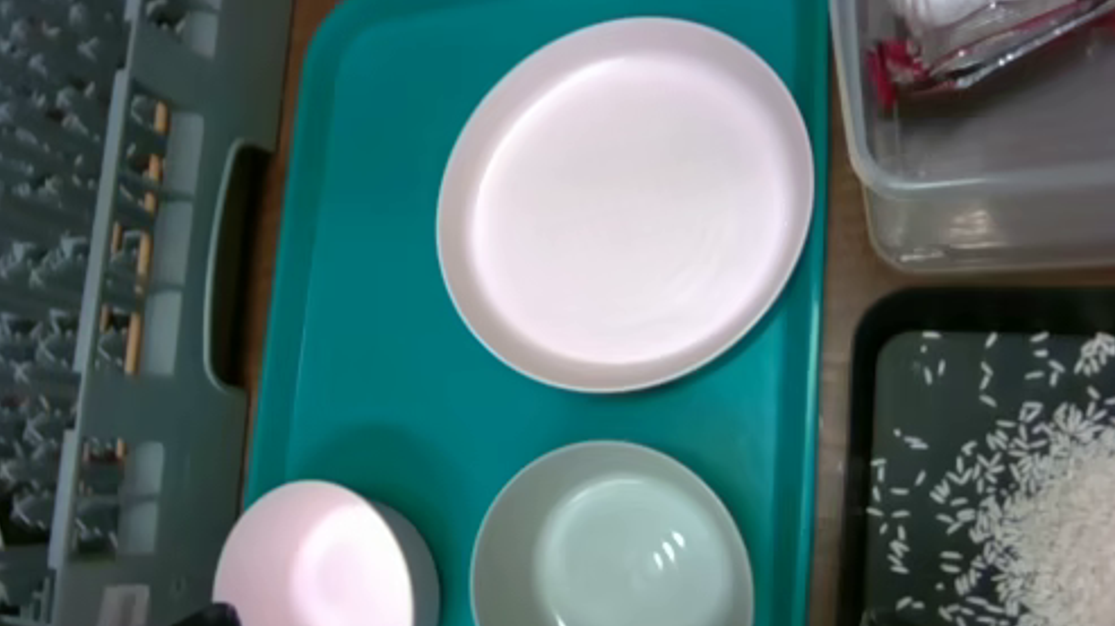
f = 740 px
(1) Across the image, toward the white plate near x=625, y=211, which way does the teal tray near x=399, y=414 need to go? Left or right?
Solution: right
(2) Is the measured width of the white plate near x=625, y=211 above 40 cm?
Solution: no
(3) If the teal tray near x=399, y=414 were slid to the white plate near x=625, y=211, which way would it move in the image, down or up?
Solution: up
